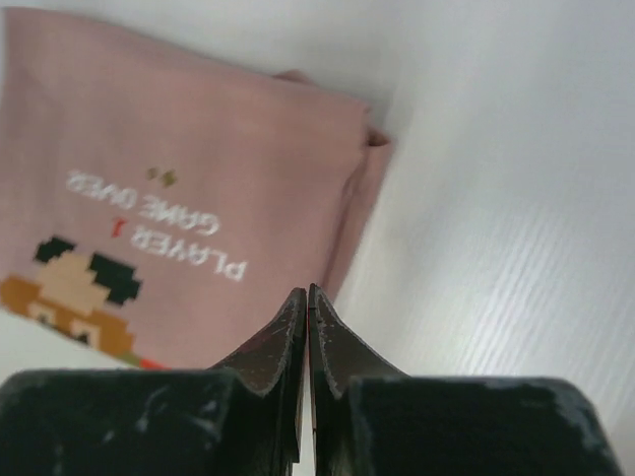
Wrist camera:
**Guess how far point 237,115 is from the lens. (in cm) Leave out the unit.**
24.3

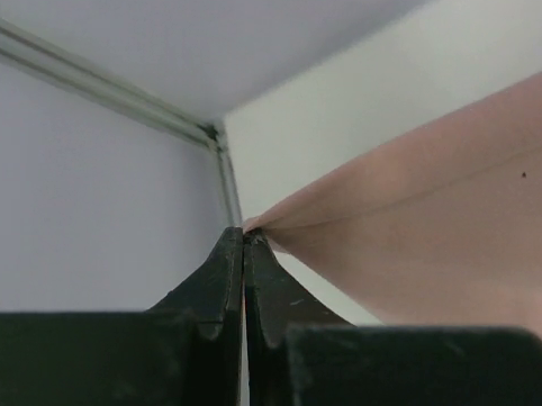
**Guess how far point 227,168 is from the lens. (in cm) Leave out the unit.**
68.4

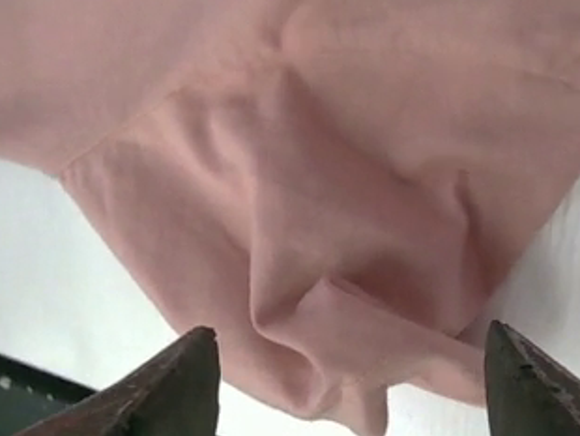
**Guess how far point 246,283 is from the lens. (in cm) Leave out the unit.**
26.4

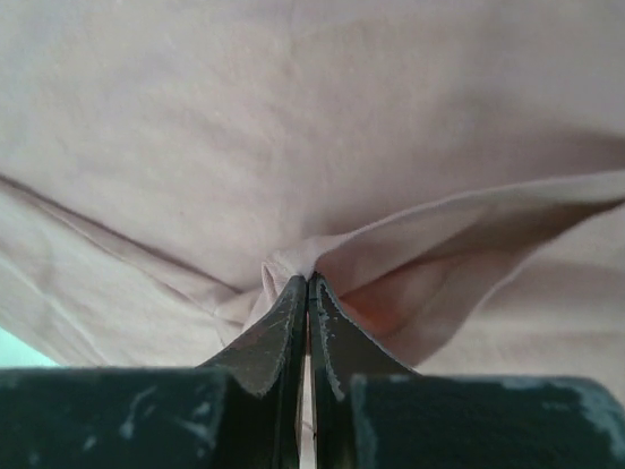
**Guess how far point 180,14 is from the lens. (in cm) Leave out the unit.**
17.5

